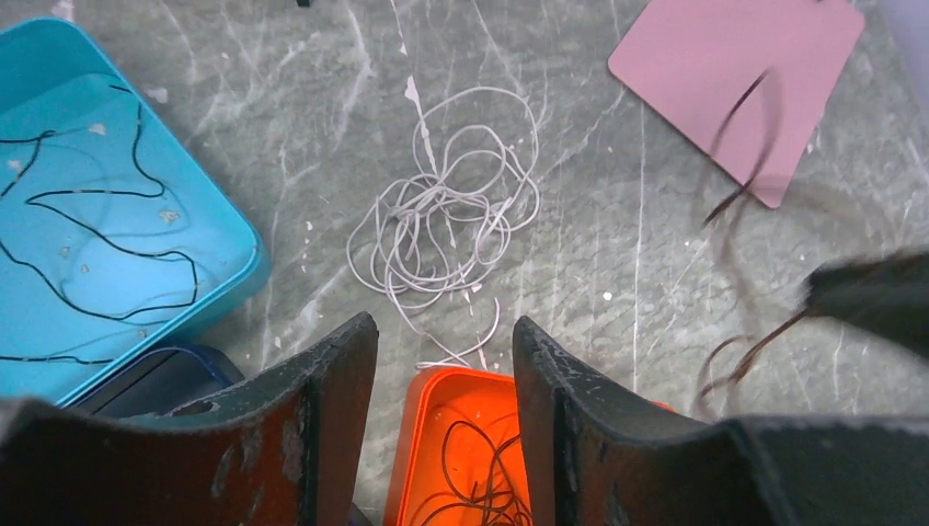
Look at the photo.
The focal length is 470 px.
Prompt: Euclidean distance, fingertips → the blue tray @ x=69, y=95? Report lengths in mm. Roughly is fine. Return JSON.
Response: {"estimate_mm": 321}

Prompt: In a straight line, how far is the orange tray @ x=456, y=395 from the fingertips? Report lengths in mm. Roughly is fine. Return JSON.
Response: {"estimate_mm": 201}

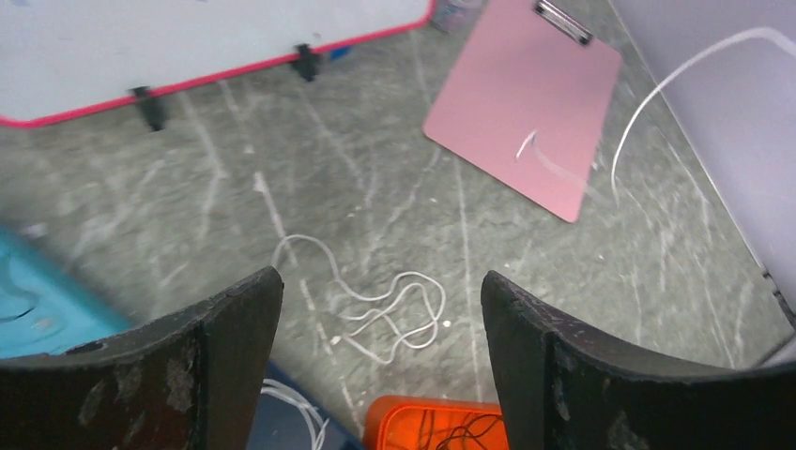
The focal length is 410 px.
Prompt: Euclidean distance, fingertips → the orange tray @ x=410, y=422? Report lengths in mm. Roughly is fine. Return JSON.
Response: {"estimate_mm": 271}

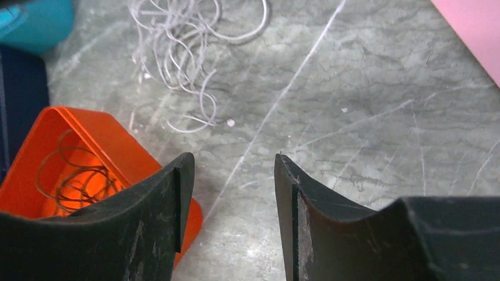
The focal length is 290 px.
Prompt: Euclidean distance, fingertips → the shallow teal plastic tray @ x=28, y=26? Report lengths in mm. Roughly is fine. Return JSON.
Response: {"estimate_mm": 330}

